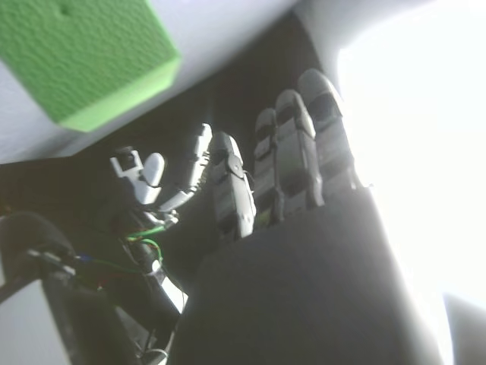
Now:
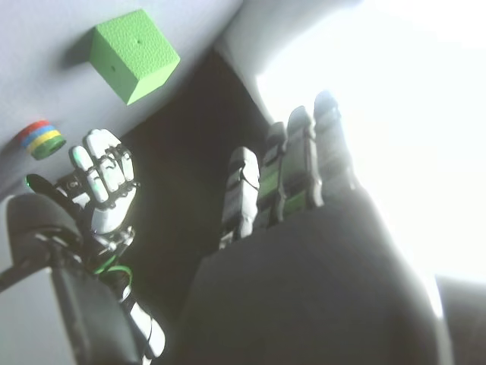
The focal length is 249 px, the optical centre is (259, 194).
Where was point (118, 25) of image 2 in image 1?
out of view
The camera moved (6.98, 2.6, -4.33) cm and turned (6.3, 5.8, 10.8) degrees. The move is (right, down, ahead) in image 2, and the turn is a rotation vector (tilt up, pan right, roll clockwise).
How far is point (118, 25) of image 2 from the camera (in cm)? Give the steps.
Match in image 1: out of view, so can't triangulate
Depth by eye ≈ 23.9 cm
